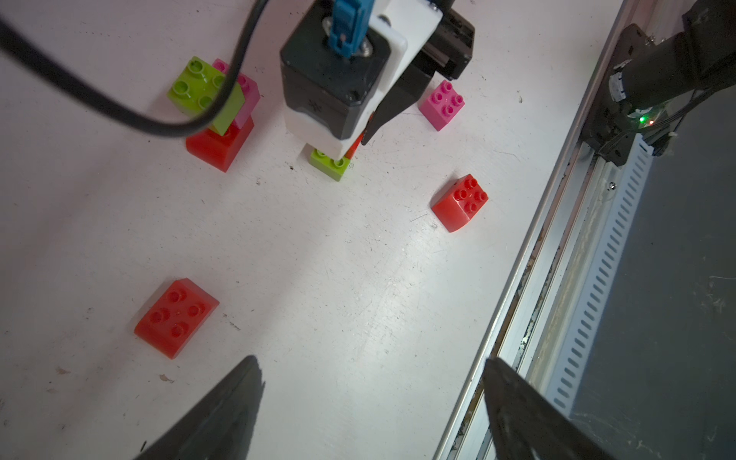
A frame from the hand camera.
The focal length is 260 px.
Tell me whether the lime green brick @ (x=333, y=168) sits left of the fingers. yes
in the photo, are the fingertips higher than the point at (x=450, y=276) no
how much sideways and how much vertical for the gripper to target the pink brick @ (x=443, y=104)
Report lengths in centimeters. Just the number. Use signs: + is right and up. (+7.5, +7.4)
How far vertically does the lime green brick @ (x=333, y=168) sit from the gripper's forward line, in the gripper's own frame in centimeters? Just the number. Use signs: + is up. +2.9
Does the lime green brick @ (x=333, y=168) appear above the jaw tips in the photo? yes
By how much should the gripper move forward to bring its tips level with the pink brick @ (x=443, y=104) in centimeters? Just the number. 21.8
